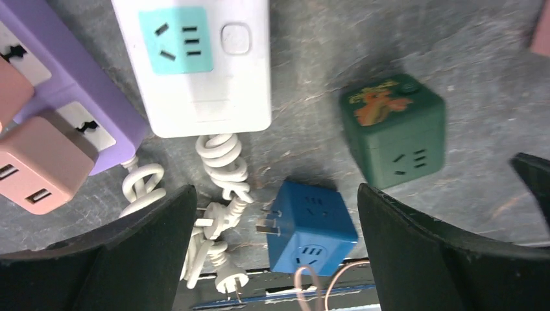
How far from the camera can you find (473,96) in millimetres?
231

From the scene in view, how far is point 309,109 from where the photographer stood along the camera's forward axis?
220 millimetres

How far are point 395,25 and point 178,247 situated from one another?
0.628ft

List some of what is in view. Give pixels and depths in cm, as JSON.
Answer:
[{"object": "purple strip", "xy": [71, 110], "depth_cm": 16.5}, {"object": "green cube", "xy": [395, 126], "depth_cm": 16.9}, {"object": "white plug", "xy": [224, 282], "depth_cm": 28.1}, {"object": "white power strip", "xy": [201, 65], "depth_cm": 15.9}, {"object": "blue cube adapter", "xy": [311, 223], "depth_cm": 22.2}]

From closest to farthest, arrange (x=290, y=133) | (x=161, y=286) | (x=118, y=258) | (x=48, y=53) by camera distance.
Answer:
1. (x=118, y=258)
2. (x=161, y=286)
3. (x=48, y=53)
4. (x=290, y=133)

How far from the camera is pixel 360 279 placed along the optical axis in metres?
0.382

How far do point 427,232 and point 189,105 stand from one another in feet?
0.476

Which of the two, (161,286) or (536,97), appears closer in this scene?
(161,286)

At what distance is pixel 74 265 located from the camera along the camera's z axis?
0.198 ft

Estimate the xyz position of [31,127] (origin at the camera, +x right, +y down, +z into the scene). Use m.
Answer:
(-0.128, -0.015, 0.143)

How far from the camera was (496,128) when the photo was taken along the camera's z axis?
0.256 metres

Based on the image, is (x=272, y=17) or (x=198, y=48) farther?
(x=272, y=17)

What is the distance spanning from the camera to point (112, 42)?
0.174 meters

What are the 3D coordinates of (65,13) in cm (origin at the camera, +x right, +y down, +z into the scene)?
(-12.5, -8.3, 16.2)

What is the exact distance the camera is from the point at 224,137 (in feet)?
0.645

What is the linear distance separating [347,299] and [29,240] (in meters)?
0.386

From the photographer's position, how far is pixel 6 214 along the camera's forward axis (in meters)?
0.242

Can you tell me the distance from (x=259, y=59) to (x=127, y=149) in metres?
0.106
